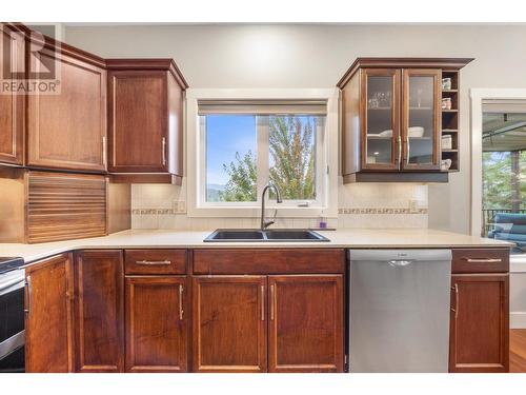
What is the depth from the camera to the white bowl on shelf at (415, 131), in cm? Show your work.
Opposite edges: (407, 131), (424, 131)
Physical size across the line of sight ≈ 12.1 cm
Size in the image = 424 − 407 = 17 px
Focal length ≈ 280 px
Distance from the camera = focal length × physical size / size in the image = 280 × 12.1 / 17 = 199.3 cm
